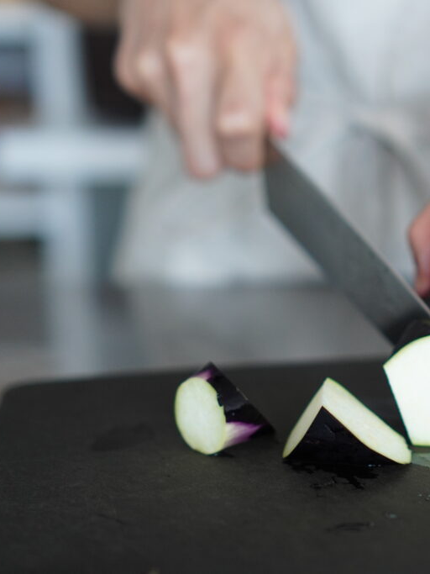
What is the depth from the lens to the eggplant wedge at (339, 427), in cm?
53.0
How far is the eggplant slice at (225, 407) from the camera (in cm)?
54.5
